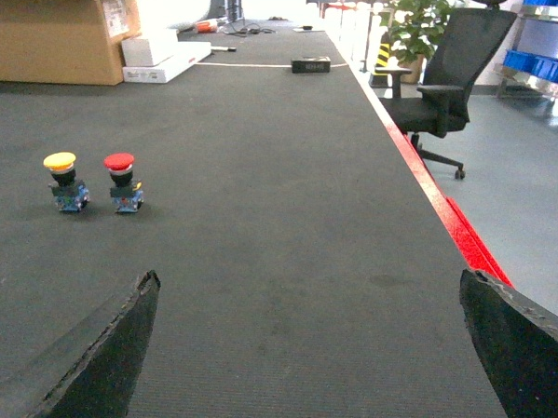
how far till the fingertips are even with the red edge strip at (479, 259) Close to 0.287 meters.
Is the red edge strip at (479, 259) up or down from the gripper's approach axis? You'd move down.
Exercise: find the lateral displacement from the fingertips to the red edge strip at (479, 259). 0.237 meters to the right, approximately.
